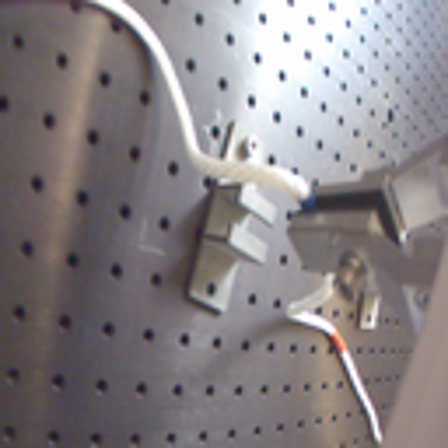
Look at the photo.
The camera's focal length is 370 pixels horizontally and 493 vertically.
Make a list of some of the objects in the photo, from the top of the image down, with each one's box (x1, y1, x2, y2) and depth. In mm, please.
1. gray bracket: [189, 126, 276, 312], 203 mm
2. gray bracket: [357, 290, 382, 329], 331 mm

